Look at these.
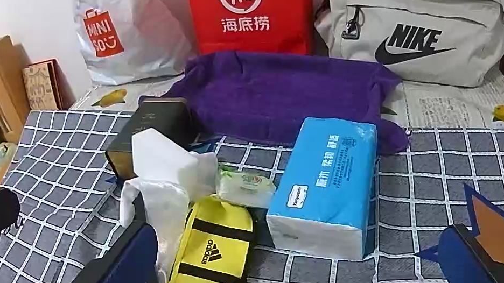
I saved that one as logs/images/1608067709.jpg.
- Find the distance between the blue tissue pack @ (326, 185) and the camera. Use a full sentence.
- Relative to the camera, the blue tissue pack @ (326, 185) sits at a depth of 30.6 centimeters.
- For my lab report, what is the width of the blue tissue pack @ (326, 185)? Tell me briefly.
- The blue tissue pack @ (326, 185) is approximately 8.9 centimeters in width.
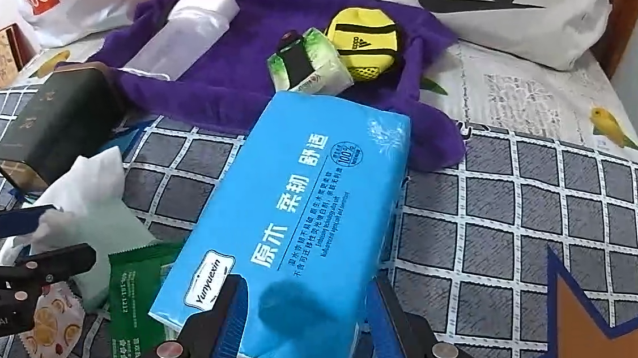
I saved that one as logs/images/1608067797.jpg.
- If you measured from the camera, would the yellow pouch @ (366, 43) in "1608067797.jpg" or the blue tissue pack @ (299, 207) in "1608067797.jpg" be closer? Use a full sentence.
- The nearer to the camera, of the yellow pouch @ (366, 43) in "1608067797.jpg" and the blue tissue pack @ (299, 207) in "1608067797.jpg", is the blue tissue pack.
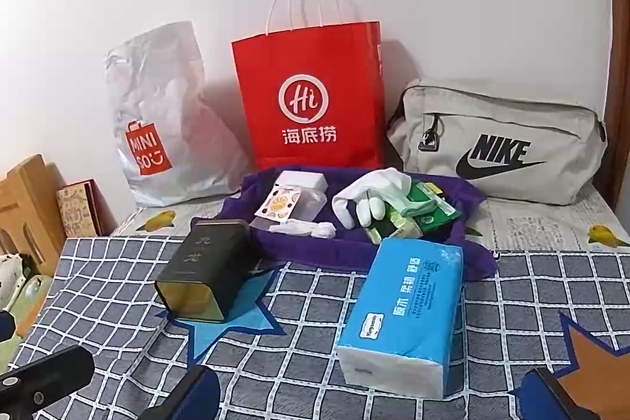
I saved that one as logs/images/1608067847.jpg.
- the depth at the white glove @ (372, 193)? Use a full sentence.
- In this image, the depth of the white glove @ (372, 193) is roughly 47.0 centimeters.
